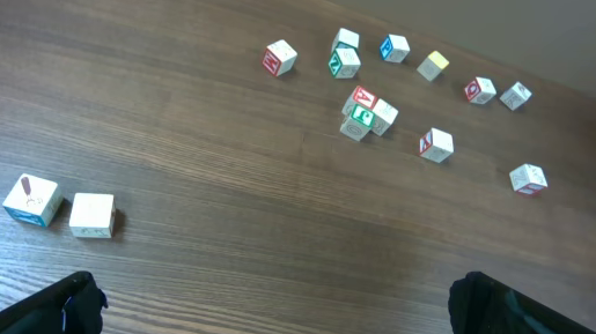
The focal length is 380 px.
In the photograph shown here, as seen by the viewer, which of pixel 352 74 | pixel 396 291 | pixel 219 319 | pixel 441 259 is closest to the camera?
pixel 219 319

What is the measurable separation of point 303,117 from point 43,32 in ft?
1.029

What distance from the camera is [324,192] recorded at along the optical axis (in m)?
0.428

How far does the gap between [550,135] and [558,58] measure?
0.159 meters

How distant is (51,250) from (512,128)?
64.2 centimetres

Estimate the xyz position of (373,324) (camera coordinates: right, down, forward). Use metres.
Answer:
(0.073, 0.154, 0.373)

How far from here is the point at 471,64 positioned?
663 mm

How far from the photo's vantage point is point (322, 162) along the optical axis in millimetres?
448

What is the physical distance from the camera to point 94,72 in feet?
1.318

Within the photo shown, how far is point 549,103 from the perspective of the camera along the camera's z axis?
0.686 m

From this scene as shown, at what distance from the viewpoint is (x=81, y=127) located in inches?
14.41

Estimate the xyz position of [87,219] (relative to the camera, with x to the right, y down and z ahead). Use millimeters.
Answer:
(-173, 43, 301)

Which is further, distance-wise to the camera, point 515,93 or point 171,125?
point 515,93

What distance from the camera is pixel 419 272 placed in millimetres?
421

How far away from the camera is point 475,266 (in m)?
0.450

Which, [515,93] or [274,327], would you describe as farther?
[515,93]

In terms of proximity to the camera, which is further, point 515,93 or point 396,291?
point 515,93

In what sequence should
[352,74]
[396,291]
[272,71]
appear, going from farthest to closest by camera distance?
[352,74] → [272,71] → [396,291]

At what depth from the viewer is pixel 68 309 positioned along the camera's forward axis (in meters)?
0.080

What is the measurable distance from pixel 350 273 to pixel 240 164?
16.3 centimetres

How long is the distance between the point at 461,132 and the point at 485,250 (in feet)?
0.592

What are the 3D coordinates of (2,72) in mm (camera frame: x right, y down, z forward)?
(-302, -97, 366)
